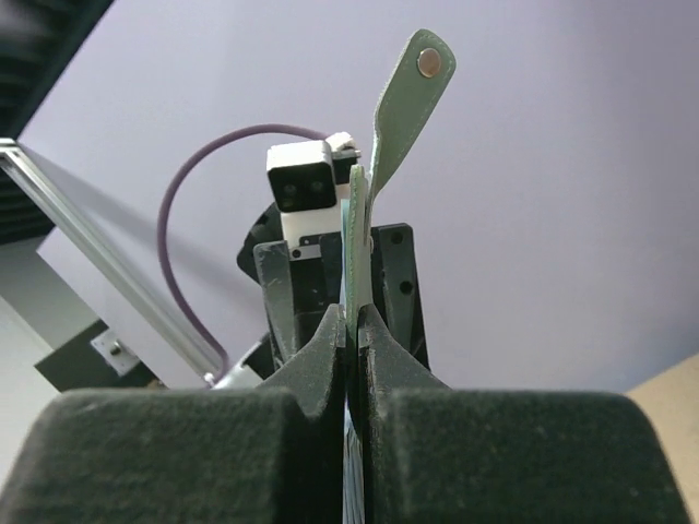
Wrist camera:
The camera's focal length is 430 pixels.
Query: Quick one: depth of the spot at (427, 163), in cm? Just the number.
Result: 61.3
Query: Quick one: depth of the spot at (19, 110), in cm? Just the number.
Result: 224.1
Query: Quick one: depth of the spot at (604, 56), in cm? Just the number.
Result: 53.5
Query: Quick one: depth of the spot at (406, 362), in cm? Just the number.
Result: 9.3
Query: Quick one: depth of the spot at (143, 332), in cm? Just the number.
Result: 103.4
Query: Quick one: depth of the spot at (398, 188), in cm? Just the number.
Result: 63.2
